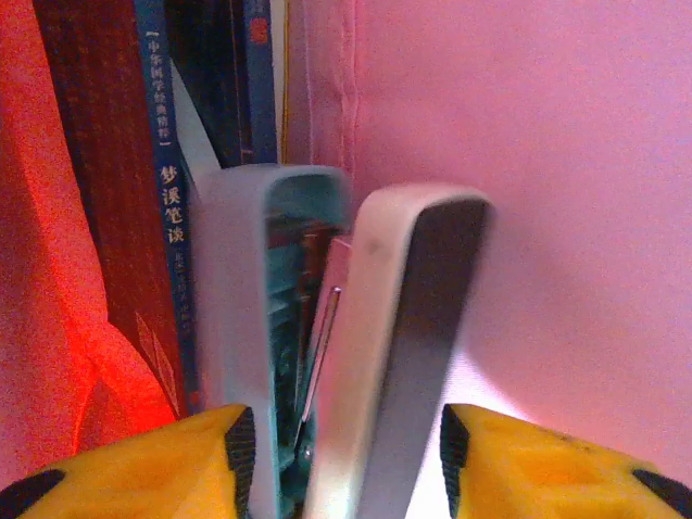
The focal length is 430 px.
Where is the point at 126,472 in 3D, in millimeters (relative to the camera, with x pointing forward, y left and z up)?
(68, 35, -35)

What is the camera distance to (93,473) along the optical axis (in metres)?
0.063

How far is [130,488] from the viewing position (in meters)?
0.064

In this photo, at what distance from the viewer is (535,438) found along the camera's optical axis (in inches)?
2.86

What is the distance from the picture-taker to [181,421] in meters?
0.080

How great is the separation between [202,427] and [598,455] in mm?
67

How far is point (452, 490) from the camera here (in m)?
0.085

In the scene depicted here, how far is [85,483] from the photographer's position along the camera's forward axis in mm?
60

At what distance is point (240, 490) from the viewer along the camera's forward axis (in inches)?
3.32

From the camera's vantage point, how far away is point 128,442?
0.072m

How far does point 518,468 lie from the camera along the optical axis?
65 mm

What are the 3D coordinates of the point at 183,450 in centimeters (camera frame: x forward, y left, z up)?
(7.0, 2.7, -3.2)

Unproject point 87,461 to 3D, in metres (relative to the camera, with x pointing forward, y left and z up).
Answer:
(0.066, 0.041, -0.032)
